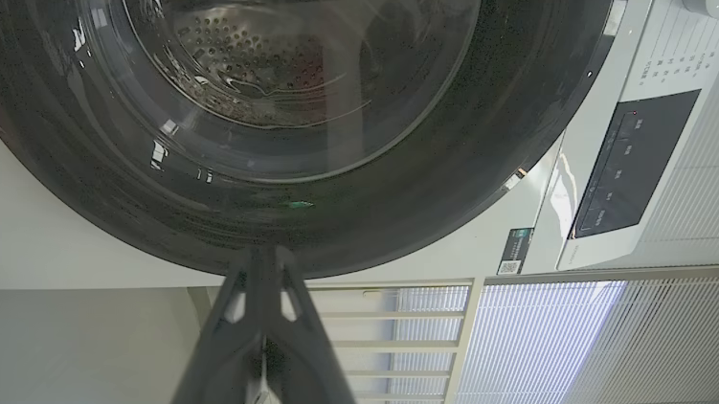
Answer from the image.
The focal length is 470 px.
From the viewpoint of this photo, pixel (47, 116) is 322 mm away.
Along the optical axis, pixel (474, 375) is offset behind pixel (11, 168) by 1355 mm.
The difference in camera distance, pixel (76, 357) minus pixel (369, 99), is 407 mm.
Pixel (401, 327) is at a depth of 1661 mm.
